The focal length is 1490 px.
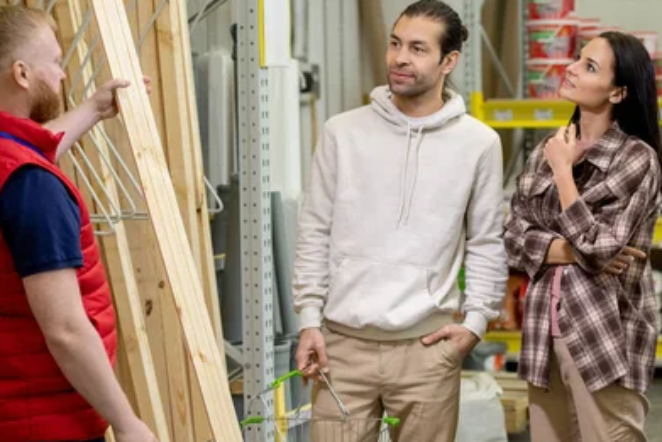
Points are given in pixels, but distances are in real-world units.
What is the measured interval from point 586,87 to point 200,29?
275cm

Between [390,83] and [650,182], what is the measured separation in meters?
0.64

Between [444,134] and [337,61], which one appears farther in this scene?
[337,61]

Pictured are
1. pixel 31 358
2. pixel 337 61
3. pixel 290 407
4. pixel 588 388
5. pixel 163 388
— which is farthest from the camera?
pixel 337 61

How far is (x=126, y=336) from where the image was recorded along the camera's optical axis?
12.4 feet

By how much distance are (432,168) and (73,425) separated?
125cm

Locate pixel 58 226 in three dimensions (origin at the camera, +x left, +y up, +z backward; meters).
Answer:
(0.42, -0.01, -2.33)

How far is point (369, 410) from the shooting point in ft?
11.2

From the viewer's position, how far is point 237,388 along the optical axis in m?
4.62

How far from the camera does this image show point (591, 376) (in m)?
3.33

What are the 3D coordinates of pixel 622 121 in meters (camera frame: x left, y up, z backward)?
(-0.68, 0.23, -3.48)

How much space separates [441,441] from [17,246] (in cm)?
139

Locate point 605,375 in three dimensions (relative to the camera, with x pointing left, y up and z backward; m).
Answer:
(-0.61, -0.34, -3.32)

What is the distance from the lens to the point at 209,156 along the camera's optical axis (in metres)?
4.73

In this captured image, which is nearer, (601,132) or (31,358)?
(31,358)

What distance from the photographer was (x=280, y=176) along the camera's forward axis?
522cm

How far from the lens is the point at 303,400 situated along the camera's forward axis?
4.70 metres

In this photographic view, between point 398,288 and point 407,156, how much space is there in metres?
0.31

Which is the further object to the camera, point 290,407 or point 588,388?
point 290,407

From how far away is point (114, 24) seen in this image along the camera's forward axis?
8.73 feet

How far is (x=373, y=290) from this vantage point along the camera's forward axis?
336cm

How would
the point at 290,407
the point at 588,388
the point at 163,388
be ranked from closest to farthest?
the point at 588,388, the point at 163,388, the point at 290,407

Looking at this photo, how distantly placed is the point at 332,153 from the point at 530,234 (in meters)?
0.50
